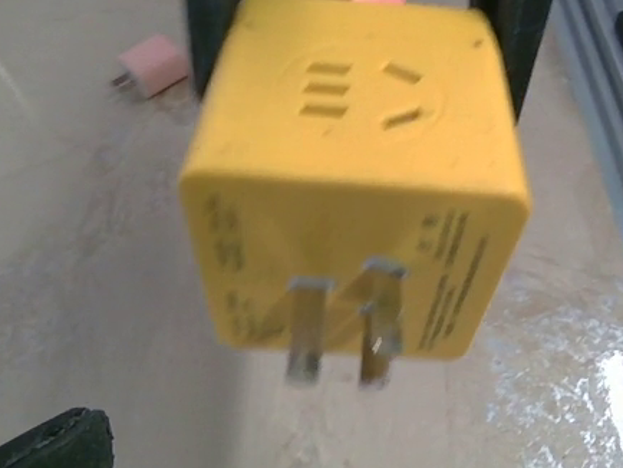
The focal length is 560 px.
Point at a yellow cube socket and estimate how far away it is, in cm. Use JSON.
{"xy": [355, 191], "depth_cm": 9.1}
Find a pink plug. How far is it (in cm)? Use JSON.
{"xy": [154, 65], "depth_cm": 45.4}
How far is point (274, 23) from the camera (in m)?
0.12
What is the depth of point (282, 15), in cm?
11.8
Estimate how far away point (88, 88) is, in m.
0.48
